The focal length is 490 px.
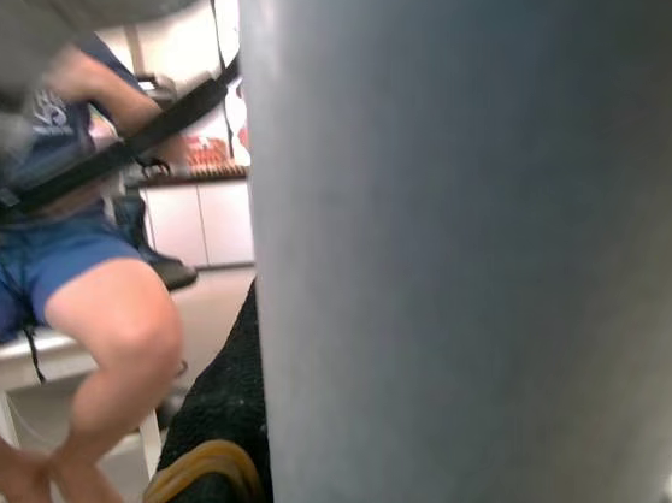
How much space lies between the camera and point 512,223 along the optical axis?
0.04 meters

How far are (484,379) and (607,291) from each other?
0.58 inches

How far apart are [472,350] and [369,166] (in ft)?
0.07

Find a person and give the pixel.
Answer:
(75,280)

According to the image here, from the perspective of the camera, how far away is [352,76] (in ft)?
0.15

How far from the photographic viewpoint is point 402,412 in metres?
0.05

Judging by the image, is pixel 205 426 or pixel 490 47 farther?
pixel 205 426

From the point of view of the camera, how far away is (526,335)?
0.05m

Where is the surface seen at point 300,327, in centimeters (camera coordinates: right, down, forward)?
(-0.4, 0.9, 5.7)

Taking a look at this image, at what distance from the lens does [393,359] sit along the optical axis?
0.05 metres

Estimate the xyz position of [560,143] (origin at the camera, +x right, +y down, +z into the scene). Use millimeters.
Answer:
(20, -10, 43)

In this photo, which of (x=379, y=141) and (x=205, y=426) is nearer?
(x=379, y=141)

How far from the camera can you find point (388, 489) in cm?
5.8

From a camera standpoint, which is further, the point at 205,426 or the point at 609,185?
the point at 205,426

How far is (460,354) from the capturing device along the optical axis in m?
0.05

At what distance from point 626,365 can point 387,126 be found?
35 mm

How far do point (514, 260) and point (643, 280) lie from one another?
0.044 feet

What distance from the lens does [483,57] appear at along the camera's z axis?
43mm
